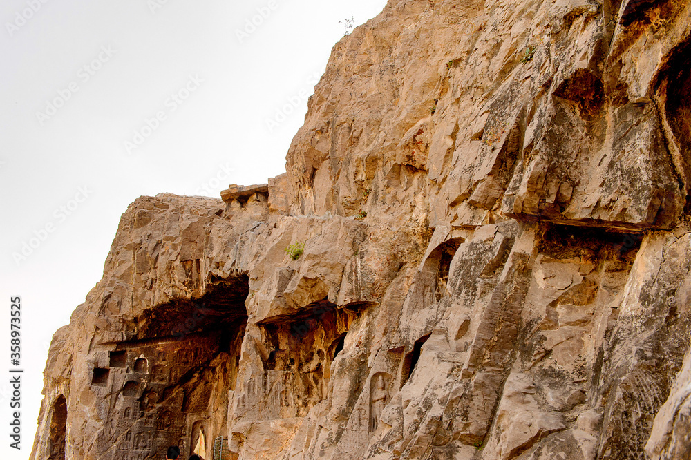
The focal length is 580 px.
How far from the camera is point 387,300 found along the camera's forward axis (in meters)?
10.5

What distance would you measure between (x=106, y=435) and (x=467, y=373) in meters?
14.0

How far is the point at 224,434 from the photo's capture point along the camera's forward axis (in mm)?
18703

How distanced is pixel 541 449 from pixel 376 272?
18.8ft

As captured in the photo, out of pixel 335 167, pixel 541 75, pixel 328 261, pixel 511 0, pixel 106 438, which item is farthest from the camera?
pixel 106 438

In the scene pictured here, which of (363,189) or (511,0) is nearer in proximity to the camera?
(511,0)

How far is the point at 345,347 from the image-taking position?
10922 millimetres

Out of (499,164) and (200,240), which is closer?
(499,164)

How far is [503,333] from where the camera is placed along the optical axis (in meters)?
6.86

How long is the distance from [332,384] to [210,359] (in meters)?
10.5

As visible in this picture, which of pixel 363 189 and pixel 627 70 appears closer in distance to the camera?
pixel 627 70

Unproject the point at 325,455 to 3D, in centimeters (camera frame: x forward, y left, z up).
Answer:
(975, 33, -378)

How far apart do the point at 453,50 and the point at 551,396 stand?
24.4 feet

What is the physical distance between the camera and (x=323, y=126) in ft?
48.1

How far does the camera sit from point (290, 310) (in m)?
12.7

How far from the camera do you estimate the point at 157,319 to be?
1855cm

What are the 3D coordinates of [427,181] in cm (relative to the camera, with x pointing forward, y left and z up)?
(1072, -151, 90)

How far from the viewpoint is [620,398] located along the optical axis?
198 inches

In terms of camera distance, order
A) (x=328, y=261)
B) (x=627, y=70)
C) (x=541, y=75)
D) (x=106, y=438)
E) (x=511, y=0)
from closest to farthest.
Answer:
(x=627, y=70), (x=541, y=75), (x=511, y=0), (x=328, y=261), (x=106, y=438)

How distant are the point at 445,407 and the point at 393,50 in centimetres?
973

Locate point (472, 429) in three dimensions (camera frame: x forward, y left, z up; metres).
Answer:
(6.49, -1.42, -2.22)

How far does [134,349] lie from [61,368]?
3012 mm

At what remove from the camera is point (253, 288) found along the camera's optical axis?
46.2ft
